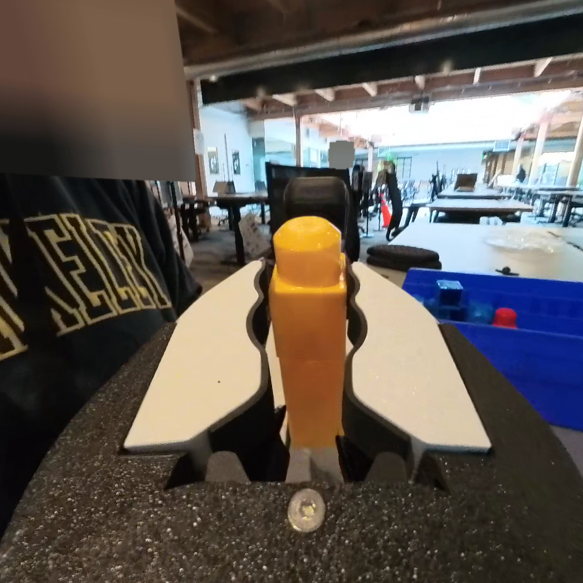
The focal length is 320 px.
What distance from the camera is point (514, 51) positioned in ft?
12.672

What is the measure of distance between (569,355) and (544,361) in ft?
0.067

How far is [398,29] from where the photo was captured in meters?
3.854

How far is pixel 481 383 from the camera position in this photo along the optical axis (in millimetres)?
71

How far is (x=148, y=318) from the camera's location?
0.280 meters

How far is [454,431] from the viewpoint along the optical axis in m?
0.062

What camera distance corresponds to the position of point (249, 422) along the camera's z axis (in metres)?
0.069

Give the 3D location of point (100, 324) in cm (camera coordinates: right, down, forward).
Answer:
(-14.1, 2.5, 24.3)

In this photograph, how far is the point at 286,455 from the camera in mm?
262

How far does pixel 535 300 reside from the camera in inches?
17.32

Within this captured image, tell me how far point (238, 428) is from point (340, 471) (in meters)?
0.247

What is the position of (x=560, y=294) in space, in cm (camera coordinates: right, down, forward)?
(38.3, 0.5, 42.8)

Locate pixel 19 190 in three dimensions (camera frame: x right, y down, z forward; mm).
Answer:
(-182, -67, 223)

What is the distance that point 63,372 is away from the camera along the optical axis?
215mm

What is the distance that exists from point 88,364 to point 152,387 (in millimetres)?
193

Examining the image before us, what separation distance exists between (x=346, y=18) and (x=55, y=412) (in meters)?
5.283

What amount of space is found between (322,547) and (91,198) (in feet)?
1.005
